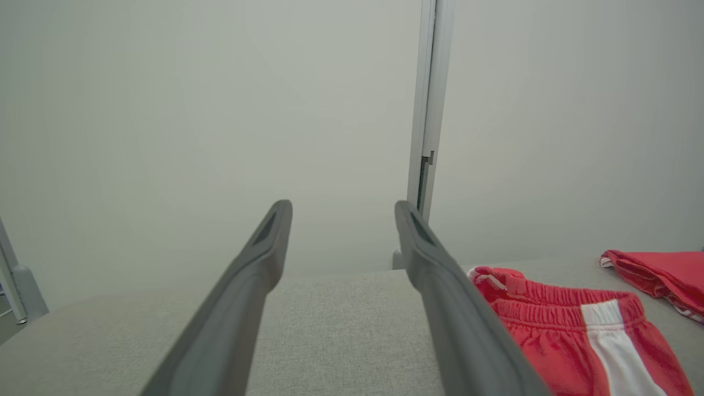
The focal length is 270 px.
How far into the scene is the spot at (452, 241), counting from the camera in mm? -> 741 mm
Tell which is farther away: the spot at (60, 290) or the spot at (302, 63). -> the spot at (60, 290)
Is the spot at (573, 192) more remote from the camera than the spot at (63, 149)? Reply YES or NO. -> YES
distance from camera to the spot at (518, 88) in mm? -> 623 mm
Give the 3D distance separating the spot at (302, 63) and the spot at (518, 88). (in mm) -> 498 mm
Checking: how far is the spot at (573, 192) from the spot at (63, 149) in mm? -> 1257 mm
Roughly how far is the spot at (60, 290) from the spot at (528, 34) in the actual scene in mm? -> 1311 mm
